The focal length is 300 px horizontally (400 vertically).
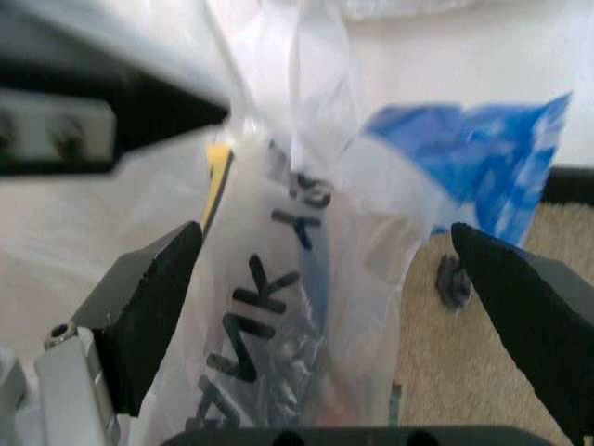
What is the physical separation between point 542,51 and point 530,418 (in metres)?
0.28

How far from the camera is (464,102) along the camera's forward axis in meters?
0.36

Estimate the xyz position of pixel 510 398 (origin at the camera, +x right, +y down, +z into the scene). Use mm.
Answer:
(233, 140, 323)

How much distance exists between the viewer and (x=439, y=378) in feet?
1.15

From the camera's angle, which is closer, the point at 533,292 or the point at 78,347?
the point at 78,347

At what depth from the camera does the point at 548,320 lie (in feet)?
0.26

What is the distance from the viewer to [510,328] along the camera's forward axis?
9.3 cm

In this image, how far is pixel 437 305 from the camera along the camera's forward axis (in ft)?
1.27

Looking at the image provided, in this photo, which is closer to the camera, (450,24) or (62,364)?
(62,364)

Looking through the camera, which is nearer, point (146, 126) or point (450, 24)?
point (146, 126)

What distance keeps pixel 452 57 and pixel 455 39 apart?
1.6cm

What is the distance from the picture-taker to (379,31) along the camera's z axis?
335 mm

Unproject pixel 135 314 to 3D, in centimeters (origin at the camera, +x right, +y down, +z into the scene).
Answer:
(-4.0, 1.7, 7.6)

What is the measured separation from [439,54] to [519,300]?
1.002 ft

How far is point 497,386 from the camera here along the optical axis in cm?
33.0

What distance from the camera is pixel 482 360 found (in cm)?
34.5

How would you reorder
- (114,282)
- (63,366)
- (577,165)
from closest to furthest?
(63,366) → (114,282) → (577,165)

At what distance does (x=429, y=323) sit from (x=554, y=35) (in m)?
0.26

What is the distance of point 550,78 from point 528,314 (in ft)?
1.10

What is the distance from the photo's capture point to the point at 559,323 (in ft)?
0.25

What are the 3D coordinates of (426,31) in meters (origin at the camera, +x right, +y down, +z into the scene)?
(0.141, -0.156, 0.320)

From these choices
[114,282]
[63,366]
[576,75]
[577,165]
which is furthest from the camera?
[577,165]

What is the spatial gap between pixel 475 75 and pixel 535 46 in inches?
2.09
